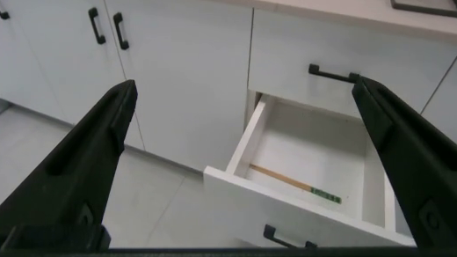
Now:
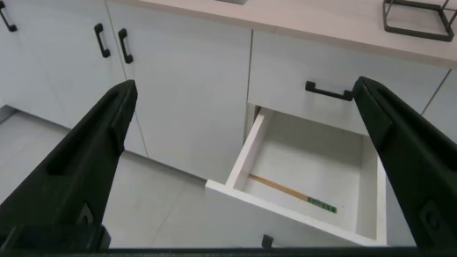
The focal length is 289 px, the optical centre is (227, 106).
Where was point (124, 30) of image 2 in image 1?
[119, 14]
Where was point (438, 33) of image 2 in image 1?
[449, 10]
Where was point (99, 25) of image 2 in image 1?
[94, 10]
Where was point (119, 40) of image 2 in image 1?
[114, 25]
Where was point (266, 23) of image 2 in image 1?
[268, 1]
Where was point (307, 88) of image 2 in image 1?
[310, 71]
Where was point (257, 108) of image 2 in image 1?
[258, 95]
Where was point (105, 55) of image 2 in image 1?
[99, 42]
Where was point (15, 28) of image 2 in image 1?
[7, 16]
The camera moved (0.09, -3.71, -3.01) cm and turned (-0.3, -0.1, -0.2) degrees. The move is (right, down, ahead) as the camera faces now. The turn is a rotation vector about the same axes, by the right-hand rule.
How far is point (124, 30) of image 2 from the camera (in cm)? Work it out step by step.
Same point in image 1: (119, 14)
Lens distortion: small
With the camera's turn undone = (119, 14) rotated by (0.3, 0.1, 0.2) degrees = (120, 12)
Shift in y = 12 − 30 = -18 px
Pixels from centre = 12 − 106 = -94 px
Depth = (focal length × move down − pixels from centre × move ahead) ÷ shift = (289 × (-3.71) − (-94) × (-3.01)) ÷ (-18) = (-1072.19 − 282.94) ÷ (-18) = -1355.13 ÷ (-18) = 75.3 cm
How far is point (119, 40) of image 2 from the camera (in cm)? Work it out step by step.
Same point in image 1: (114, 25)
Lens distortion: small
With the camera's turn undone = (114, 25) rotated by (0.3, 0.1, 0.2) degrees = (115, 23)
Shift in y = 23 − 40 = -17 px
Pixels from centre = 23 − 106 = -83 px
Depth = (focal length × move down − pixels from centre × move ahead) ÷ shift = (289 × (-3.71) − (-83) × (-3.01)) ÷ (-17) = (-1072.19 − 249.83) ÷ (-17) = -1322.02 ÷ (-17) = 77.8 cm
